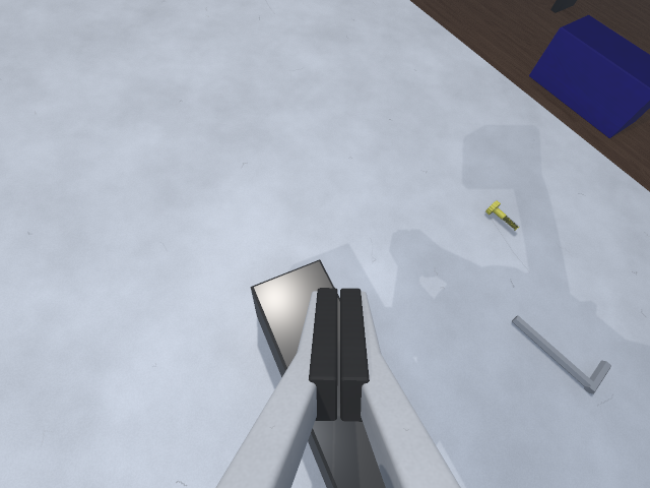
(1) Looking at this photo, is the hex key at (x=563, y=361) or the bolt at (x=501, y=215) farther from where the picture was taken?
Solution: the bolt
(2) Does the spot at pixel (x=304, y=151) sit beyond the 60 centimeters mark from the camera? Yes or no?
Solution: no
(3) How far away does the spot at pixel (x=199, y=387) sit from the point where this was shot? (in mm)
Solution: 218 millimeters
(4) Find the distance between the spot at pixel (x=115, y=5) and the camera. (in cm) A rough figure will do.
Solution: 38 centimeters
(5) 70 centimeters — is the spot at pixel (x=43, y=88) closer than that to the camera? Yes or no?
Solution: yes
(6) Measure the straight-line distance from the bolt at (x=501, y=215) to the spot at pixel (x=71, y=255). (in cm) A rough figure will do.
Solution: 31 centimeters
